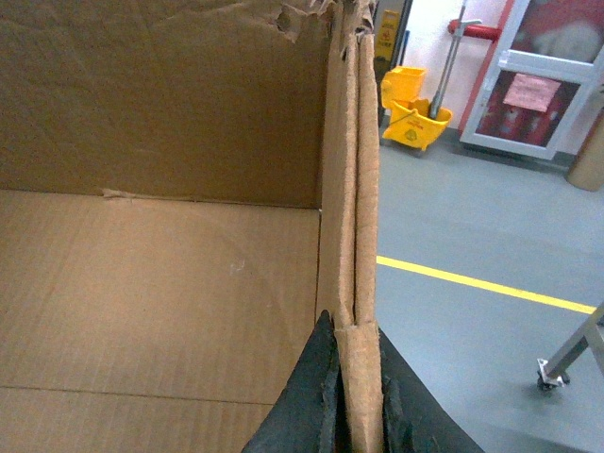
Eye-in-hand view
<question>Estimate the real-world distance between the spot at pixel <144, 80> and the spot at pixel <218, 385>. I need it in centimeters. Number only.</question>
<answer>18.3</answer>
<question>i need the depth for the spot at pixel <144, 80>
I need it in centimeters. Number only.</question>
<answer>19.9</answer>
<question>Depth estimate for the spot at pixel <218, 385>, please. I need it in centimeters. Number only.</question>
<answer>23.7</answer>
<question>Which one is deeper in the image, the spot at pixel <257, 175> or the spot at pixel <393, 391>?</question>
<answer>spot at pixel <257, 175></answer>
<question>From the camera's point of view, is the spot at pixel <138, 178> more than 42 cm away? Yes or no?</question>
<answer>No</answer>
